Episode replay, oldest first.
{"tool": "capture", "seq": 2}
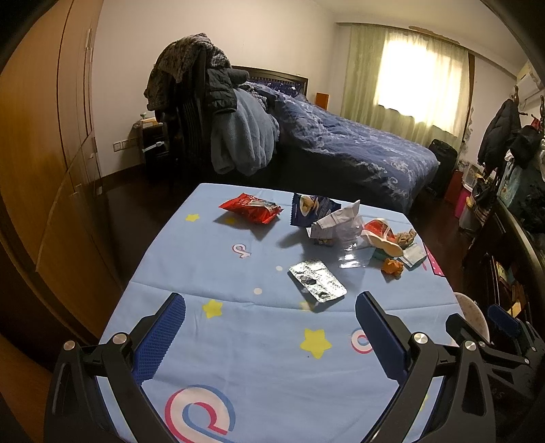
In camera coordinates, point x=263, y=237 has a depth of thirty-six centimetres.
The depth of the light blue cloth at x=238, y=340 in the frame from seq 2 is twenty-two centimetres.
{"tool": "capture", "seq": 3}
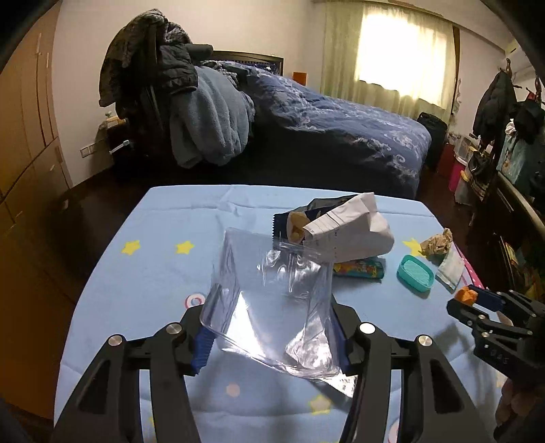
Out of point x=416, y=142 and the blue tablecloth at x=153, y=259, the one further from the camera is point x=416, y=142.
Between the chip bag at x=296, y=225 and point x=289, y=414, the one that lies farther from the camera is the chip bag at x=296, y=225.
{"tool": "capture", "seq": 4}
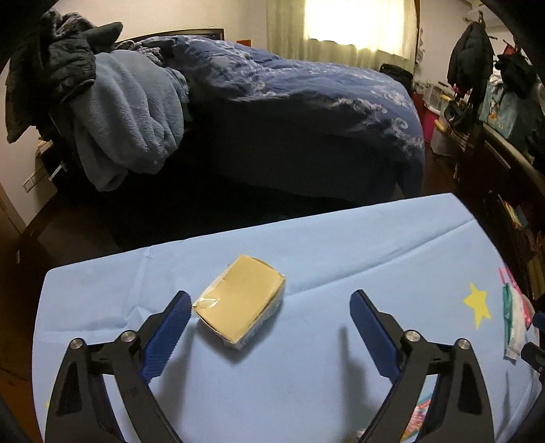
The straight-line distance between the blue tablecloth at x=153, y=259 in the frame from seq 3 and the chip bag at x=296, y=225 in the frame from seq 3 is seventeen centimetres.
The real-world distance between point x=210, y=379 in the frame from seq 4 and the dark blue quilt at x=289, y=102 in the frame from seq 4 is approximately fifty centimetres.
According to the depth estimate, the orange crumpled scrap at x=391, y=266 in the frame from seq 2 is thirty-one centimetres from the camera.
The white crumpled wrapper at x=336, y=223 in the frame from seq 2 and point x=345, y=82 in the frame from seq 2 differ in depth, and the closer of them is the white crumpled wrapper at x=336, y=223 in the frame from seq 2.
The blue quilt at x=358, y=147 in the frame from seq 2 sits eighty centimetres from the camera.
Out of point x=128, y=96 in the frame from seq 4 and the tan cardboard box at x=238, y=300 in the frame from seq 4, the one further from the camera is point x=128, y=96 in the frame from seq 4.
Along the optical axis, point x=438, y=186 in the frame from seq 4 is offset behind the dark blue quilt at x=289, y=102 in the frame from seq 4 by seventy-one centimetres.
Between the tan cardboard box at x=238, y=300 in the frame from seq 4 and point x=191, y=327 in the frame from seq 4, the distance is four centimetres.
